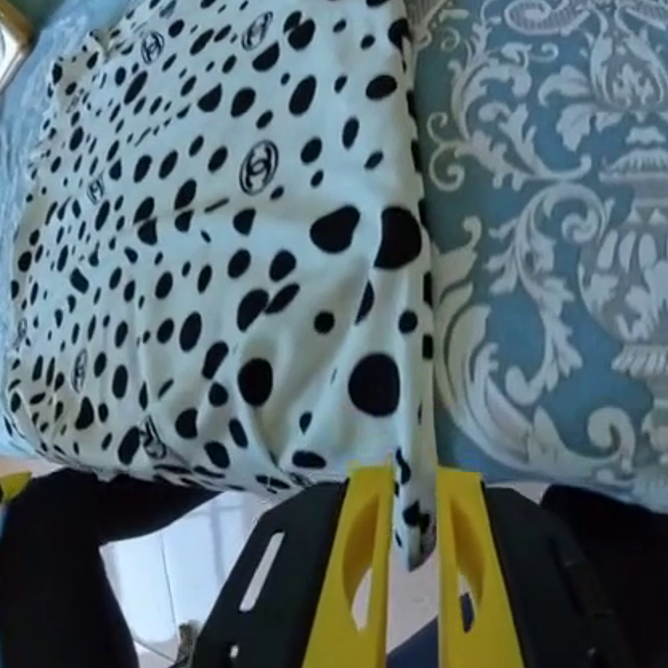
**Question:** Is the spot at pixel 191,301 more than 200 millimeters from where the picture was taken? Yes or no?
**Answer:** yes

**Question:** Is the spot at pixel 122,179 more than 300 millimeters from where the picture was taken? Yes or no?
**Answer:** yes

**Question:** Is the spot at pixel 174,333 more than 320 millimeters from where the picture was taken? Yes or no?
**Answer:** yes

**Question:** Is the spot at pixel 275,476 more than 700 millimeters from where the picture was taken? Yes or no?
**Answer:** no

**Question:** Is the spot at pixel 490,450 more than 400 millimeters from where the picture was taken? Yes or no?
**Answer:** no

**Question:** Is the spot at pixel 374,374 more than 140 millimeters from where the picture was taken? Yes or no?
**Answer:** yes

